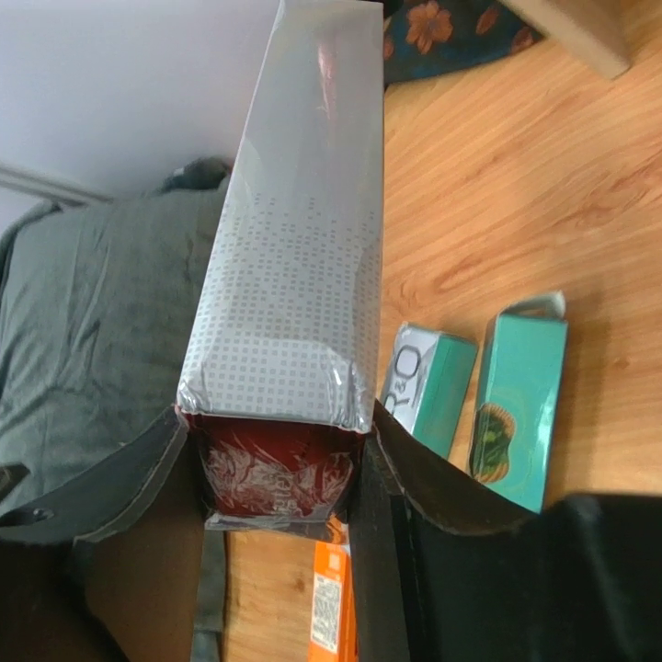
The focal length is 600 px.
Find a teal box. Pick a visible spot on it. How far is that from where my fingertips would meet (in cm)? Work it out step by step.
Where the fingertips would meet: pixel (272, 397), depth ≈ 14.9 cm
Teal box: pixel (521, 366), depth ≈ 35.3 cm
Forward = object depth - fingertip depth = 35.3 - 14.9 = 20.4 cm
Right of the fingertips ≈ 14.8 cm
Down from the fingertips ≈ 0.5 cm
Distance = √(forward² + right² + down²) = √(20.4² + 14.8² + 0.5²) = 25.2 cm
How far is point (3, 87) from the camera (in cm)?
75.4
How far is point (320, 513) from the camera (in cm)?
12.2
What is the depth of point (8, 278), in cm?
83.5
